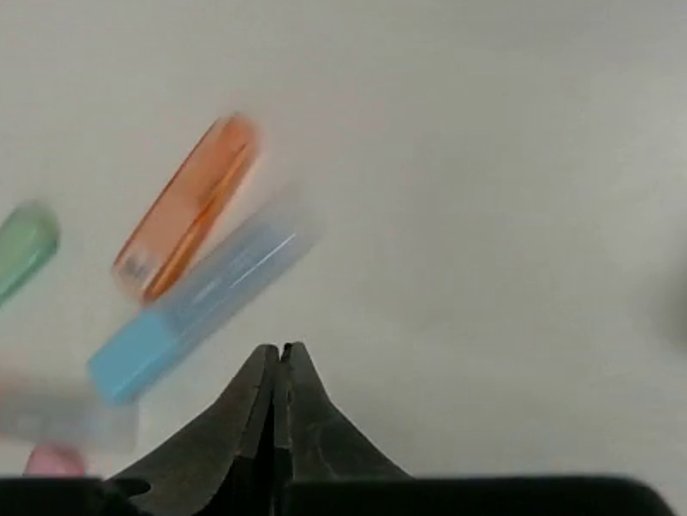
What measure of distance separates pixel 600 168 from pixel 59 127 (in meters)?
0.238

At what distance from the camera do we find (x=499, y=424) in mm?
227

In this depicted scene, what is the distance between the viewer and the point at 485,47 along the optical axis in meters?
0.239

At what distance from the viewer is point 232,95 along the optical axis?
27.8 cm

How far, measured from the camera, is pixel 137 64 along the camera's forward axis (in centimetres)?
29.9

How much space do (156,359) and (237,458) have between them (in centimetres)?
19.5

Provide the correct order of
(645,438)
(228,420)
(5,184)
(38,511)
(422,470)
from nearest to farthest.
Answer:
(38,511) < (228,420) < (645,438) < (422,470) < (5,184)

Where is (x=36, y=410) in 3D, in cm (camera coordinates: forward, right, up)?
(30.4, -14.2, -7.1)

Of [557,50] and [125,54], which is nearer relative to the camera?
[557,50]

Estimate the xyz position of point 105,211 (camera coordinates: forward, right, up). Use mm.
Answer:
(299, -107, 21)

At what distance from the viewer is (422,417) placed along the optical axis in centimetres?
23.7

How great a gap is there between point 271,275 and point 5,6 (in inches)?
8.26

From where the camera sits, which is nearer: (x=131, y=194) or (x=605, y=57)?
(x=605, y=57)

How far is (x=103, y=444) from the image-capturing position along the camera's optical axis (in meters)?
0.288

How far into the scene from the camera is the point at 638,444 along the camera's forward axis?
21.1 centimetres

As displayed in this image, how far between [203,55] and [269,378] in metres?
0.204

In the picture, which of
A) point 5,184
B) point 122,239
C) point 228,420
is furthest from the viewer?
point 5,184

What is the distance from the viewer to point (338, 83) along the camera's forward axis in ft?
0.853

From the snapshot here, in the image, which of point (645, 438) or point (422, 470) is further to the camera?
point (422, 470)

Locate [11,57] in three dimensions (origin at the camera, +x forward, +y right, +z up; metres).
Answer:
(0.331, -0.167, 0.101)

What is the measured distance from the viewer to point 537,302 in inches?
8.89

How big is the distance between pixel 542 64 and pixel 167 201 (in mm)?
150

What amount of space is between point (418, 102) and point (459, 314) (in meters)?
0.078
